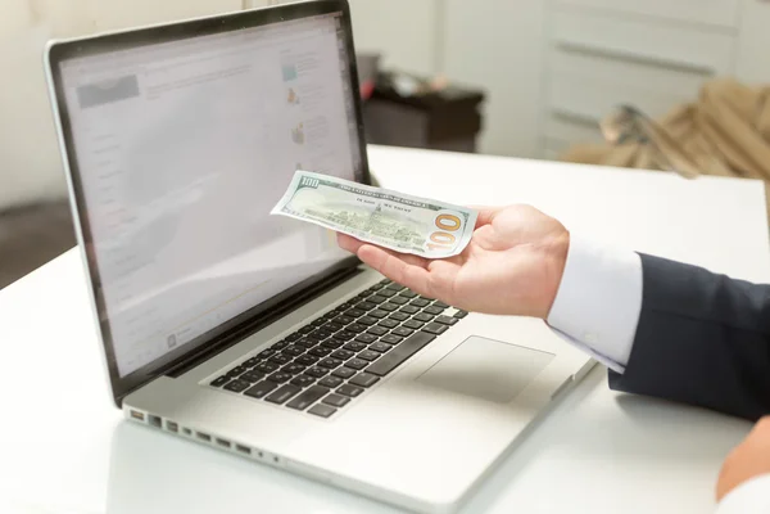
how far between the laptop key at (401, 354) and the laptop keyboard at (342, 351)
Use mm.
44
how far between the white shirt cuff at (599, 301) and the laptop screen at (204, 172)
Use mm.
307
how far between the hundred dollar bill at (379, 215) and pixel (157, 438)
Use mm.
262
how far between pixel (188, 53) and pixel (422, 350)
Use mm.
283
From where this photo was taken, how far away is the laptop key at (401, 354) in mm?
1054
